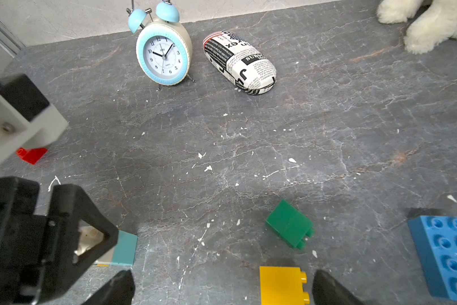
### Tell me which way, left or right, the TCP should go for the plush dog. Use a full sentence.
Relative to the gripper, the plush dog is on the right.

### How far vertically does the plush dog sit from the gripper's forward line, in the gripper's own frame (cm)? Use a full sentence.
On the wrist cam picture, the plush dog is away from where the fingers aim, vertically, by 13.6 centimeters up.

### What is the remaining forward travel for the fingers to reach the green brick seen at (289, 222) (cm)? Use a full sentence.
The along-axis distance from the fingertips to the green brick seen at (289, 222) works out to 9.5 centimeters.

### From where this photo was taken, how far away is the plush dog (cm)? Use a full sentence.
The distance between the camera and the plush dog comes out to 25.4 centimeters.

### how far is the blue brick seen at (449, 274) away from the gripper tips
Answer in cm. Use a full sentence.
The blue brick seen at (449, 274) is located 19.8 centimeters from the end effector's fingertips.

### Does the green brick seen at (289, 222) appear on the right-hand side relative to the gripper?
Yes.

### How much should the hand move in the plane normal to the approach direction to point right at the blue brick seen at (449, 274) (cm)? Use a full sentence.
The sideways and vertical offset from the gripper's axis to the blue brick seen at (449, 274) is 18.5 centimeters right and 5.4 centimeters down.

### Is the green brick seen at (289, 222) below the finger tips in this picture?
No.

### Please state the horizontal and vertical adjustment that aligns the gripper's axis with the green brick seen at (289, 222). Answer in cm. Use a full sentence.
To center the green brick seen at (289, 222) on the tool axis, the gripper moves 6.6 centimeters right and 4.8 centimeters down.

